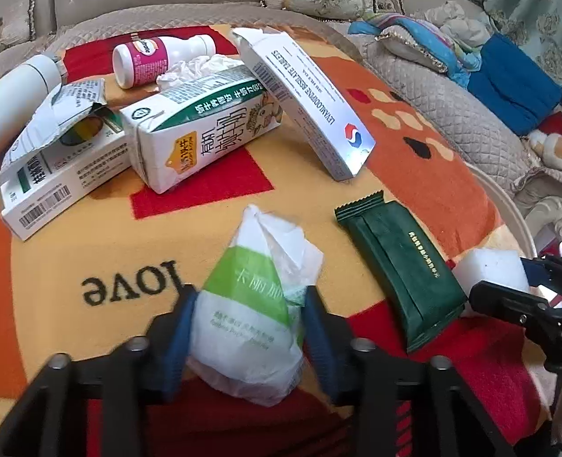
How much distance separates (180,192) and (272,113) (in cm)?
9.0

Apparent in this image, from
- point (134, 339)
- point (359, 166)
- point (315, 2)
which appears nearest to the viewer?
point (134, 339)

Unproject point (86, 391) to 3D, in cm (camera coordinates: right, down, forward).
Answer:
(-5.7, 5.0, 5.6)

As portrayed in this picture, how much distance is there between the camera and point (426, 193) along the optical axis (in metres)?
0.205

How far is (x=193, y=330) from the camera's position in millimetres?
98

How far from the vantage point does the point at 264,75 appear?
15.1 centimetres

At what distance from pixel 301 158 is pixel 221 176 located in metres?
0.061

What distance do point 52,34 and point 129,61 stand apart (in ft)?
4.765

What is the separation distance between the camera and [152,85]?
0.229 metres

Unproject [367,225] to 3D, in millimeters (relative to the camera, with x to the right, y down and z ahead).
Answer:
(50, -2, 155)

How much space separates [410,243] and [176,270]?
0.131 m

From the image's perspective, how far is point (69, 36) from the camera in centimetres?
61.0

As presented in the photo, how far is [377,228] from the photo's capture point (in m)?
0.152

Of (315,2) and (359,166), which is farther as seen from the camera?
(315,2)

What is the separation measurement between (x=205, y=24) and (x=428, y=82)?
0.839 meters

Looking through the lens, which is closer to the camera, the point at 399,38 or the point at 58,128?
the point at 58,128

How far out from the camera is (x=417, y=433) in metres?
0.057

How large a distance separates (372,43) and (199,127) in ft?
4.119

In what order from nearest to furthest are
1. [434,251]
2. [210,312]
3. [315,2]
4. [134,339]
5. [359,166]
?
1. [134,339]
2. [210,312]
3. [434,251]
4. [359,166]
5. [315,2]

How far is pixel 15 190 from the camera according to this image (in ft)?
0.338

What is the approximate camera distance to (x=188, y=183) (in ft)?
0.537

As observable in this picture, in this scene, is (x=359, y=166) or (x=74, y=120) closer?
(x=74, y=120)

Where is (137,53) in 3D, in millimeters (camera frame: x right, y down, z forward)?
(-128, -165, 192)
